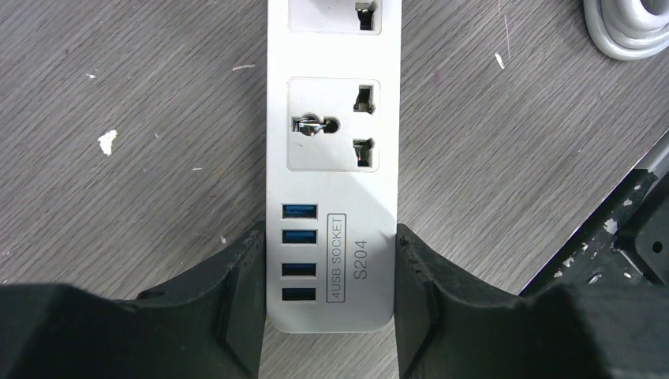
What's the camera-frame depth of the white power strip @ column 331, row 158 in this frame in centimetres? ~12.4 cm
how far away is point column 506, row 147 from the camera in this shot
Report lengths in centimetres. ~17.1 cm
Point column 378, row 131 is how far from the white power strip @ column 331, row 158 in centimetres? ~2.0 cm
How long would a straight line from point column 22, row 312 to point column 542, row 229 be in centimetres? ~20.1 cm
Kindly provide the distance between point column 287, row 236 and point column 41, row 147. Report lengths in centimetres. ~10.8 cm
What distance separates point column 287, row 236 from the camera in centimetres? ~12.5 cm
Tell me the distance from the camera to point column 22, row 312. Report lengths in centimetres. ~3.4 cm
